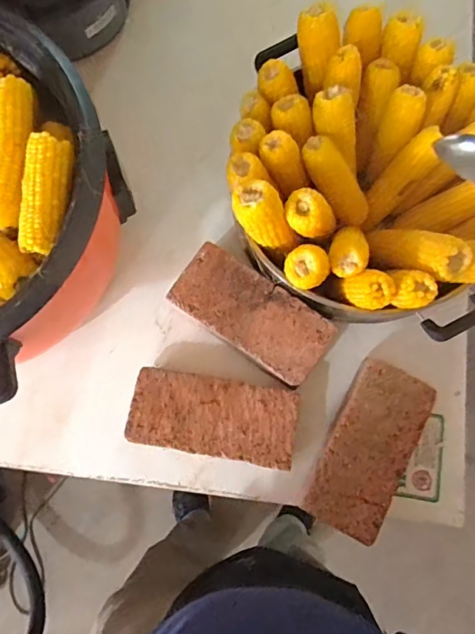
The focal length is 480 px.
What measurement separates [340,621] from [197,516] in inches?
36.84

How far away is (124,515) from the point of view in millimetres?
1349

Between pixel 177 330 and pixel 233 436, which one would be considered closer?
pixel 233 436

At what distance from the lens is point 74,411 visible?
0.700m

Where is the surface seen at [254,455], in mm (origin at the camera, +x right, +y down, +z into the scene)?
(21, 180, 625)

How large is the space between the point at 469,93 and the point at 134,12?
56.9 cm

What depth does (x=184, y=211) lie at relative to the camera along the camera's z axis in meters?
0.780

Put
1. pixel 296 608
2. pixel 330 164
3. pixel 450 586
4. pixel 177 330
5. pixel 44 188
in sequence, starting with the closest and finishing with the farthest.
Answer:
pixel 296 608, pixel 44 188, pixel 330 164, pixel 177 330, pixel 450 586

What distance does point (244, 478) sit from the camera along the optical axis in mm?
662

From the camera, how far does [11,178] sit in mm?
502

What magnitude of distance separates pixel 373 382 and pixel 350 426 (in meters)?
0.067

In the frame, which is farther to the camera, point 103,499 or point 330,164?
point 103,499

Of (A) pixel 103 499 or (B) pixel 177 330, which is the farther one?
(A) pixel 103 499

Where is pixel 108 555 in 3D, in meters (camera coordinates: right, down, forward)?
(-0.364, 0.673, 1.364)

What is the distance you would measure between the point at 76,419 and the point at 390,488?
1.446ft

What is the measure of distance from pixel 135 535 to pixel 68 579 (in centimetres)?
24.2

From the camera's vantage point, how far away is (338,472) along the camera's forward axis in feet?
2.047

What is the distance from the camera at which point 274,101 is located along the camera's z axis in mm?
637

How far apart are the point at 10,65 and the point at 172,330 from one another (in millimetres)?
388

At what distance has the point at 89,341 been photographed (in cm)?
71.8

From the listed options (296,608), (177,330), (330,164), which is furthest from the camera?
(177,330)

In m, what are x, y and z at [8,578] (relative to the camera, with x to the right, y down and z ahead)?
(-0.640, 0.727, 1.344)

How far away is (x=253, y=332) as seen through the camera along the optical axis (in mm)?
662
